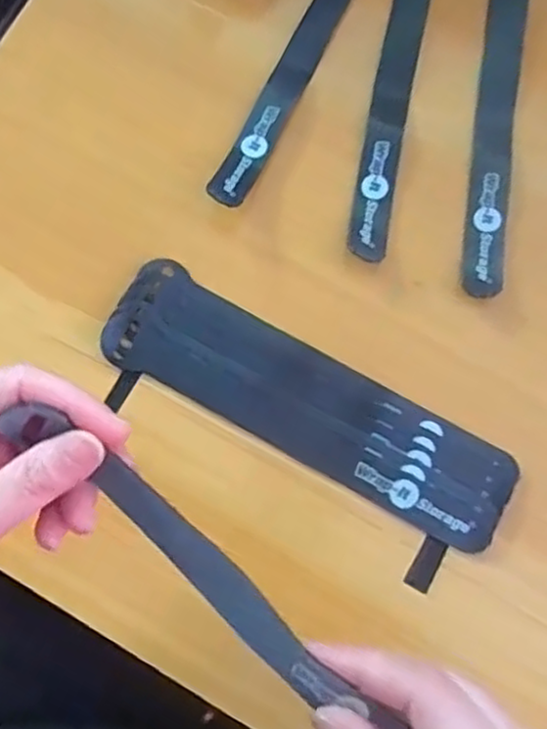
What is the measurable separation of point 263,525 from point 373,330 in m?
0.107

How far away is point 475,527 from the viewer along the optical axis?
335 mm

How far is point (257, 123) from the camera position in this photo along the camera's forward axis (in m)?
0.369

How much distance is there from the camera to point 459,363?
35.2cm

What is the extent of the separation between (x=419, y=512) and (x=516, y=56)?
0.248m

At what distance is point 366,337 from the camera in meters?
0.354

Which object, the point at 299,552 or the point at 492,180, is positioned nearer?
the point at 299,552

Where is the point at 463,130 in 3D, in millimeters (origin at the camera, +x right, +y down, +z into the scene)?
(100, -123, 379)

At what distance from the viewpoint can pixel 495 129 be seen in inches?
14.95

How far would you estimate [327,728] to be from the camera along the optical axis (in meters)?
0.246

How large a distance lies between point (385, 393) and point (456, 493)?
0.055 m

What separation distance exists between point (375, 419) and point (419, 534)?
5.5cm

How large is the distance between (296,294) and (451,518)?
128mm

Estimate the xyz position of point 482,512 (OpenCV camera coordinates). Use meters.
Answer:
(0.095, 0.067, 0.336)

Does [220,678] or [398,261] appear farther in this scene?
[398,261]

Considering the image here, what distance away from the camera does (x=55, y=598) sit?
319 millimetres

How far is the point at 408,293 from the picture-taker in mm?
361

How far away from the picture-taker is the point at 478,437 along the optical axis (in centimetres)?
34.4

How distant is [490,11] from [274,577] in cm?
31.9

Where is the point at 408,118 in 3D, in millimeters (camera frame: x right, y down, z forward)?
(71, -130, 379)
